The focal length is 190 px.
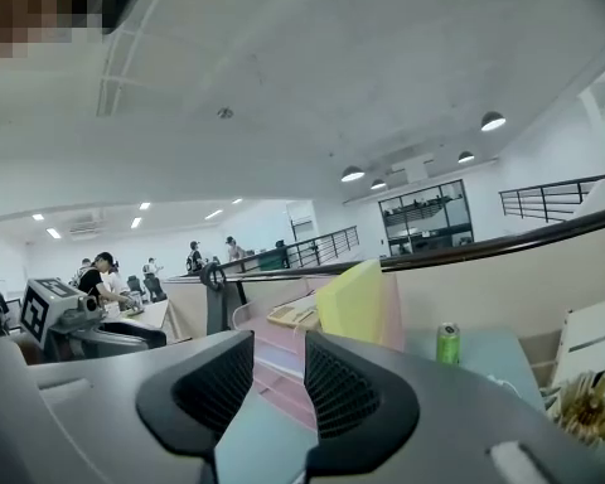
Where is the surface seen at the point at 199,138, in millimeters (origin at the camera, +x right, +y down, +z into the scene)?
(-1690, -1769, 2669)

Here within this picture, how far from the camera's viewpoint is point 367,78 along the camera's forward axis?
8.807 feet

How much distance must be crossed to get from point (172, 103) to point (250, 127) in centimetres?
153.7

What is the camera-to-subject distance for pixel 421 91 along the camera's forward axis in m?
3.052

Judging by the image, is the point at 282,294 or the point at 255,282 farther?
the point at 255,282

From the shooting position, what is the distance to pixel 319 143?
449.9 cm

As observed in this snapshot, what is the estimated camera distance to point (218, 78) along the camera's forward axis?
197.6 centimetres

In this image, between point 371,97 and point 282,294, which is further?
point 371,97

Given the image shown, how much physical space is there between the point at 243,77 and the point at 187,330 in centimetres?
351.1

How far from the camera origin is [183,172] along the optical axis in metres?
2.524

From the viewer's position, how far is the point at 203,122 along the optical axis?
8.765ft

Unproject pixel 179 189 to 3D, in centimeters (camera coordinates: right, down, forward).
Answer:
(-187.5, -81.4, 250.1)

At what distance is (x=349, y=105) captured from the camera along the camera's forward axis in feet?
10.922

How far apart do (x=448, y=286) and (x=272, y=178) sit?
4012mm

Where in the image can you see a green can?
(446, 342)

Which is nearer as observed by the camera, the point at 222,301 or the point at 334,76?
the point at 222,301

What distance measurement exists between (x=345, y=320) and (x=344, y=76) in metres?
3.710

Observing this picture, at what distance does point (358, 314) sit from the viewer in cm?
37.2
